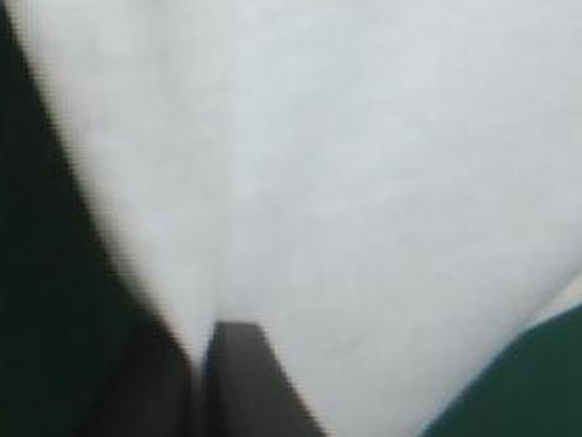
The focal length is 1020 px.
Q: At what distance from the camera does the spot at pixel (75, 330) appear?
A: Maybe 163 mm.
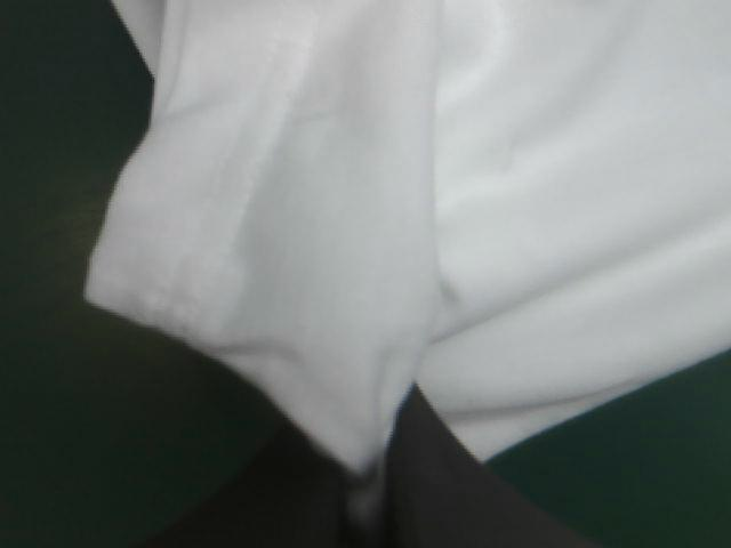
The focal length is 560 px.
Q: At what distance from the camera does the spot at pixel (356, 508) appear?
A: Maybe 94 mm.
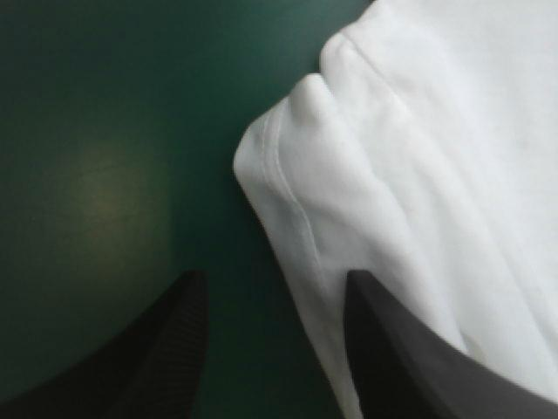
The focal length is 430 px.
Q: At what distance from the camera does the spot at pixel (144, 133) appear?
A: Maybe 145 mm.
